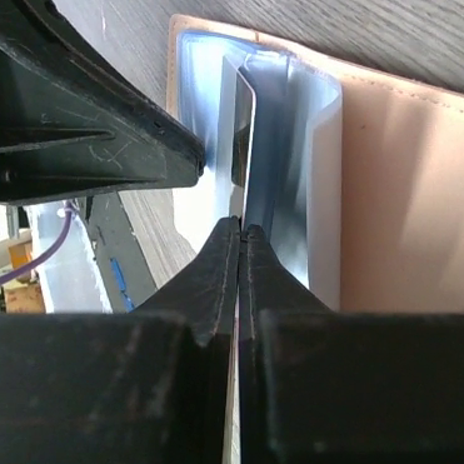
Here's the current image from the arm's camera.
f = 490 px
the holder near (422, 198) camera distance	10.9 cm
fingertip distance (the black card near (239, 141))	2.9 cm
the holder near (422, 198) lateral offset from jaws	4.2 cm to the right
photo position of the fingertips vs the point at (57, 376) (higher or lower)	higher
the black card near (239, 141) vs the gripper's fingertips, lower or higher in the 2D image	higher
